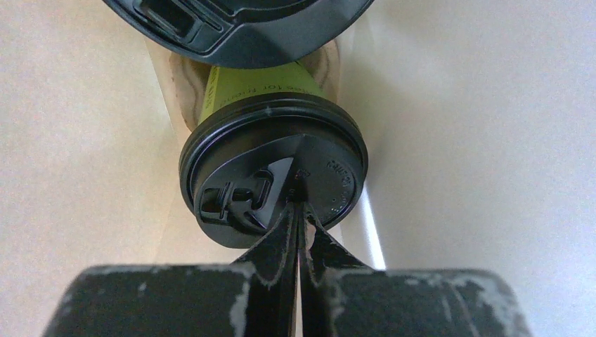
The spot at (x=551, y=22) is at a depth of 141 millimeters.
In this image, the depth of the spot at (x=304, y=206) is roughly 132 millimeters.
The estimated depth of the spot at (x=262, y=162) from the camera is 135 millimeters.
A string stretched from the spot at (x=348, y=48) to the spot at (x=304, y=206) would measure 134 millimeters.
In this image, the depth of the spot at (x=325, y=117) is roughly 139 millimeters.
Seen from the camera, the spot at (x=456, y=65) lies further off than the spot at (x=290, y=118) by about 38 millimeters.
